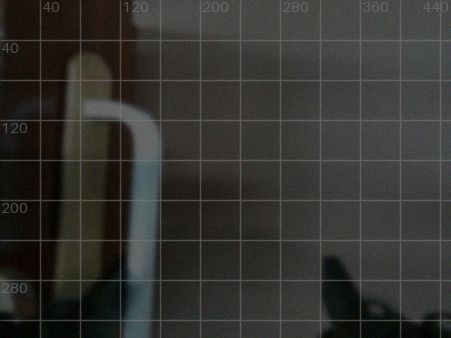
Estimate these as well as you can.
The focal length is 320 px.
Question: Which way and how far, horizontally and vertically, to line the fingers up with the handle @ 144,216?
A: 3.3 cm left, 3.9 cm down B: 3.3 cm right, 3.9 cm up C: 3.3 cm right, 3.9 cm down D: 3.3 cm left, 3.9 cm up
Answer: D

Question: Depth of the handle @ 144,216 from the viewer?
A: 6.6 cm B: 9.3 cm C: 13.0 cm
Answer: C

